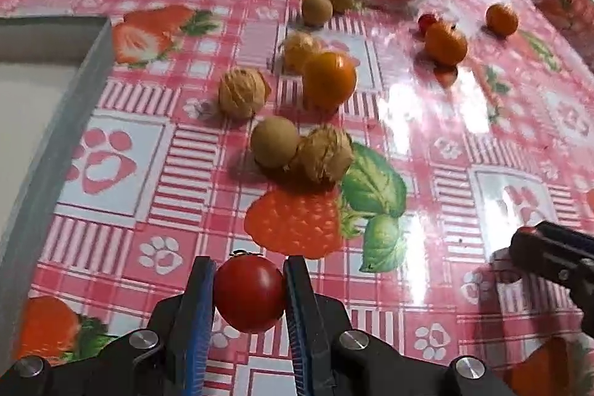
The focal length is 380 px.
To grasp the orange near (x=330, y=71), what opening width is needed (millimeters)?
approx. 32 millimeters
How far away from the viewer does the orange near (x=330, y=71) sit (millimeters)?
approx. 211 millimeters
